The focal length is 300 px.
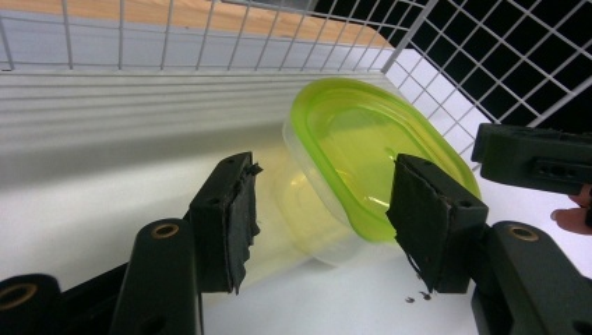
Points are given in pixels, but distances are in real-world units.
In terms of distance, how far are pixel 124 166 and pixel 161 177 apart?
1.8 centimetres

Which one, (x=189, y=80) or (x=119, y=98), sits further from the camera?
(x=189, y=80)

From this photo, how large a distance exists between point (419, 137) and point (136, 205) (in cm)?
15.9

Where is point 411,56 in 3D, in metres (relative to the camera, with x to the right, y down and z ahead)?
(0.187, -0.182, 0.492)

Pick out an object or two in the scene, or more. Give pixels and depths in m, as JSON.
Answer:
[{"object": "container", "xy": [363, 147], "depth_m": 0.161}]

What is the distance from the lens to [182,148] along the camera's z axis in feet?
0.573

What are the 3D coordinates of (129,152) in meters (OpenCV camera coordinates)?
(-0.088, -0.008, 0.159)

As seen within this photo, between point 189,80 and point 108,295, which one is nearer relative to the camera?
point 108,295

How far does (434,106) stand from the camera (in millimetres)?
399

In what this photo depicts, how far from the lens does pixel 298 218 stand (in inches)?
7.06

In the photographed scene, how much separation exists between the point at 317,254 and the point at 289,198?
0.125 feet

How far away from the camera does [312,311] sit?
0.530 feet

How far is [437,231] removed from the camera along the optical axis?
0.247ft

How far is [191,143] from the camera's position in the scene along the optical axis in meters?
0.180

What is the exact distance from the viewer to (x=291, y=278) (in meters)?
0.169

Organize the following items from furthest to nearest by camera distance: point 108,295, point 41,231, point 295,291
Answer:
1. point 295,291
2. point 41,231
3. point 108,295

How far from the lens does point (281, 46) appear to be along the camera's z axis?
307 mm

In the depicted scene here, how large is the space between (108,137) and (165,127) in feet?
0.100
